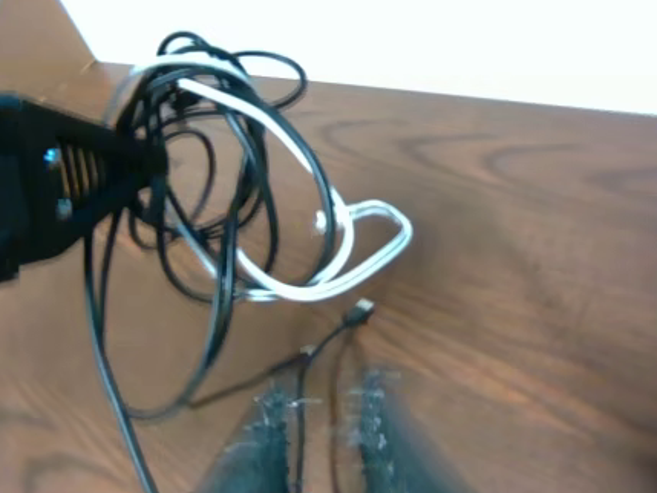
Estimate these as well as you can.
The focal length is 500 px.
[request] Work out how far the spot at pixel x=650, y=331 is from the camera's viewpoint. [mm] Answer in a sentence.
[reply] I'd estimate 363 mm.
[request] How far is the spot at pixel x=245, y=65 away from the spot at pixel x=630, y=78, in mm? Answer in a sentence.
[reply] My estimate is 504 mm.
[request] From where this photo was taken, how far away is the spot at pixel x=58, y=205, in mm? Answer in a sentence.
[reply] I'd say 198 mm.
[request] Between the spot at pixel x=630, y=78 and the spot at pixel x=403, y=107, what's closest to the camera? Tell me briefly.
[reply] The spot at pixel x=630, y=78, I think.
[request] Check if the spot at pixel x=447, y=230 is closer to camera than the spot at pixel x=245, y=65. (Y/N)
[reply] Y
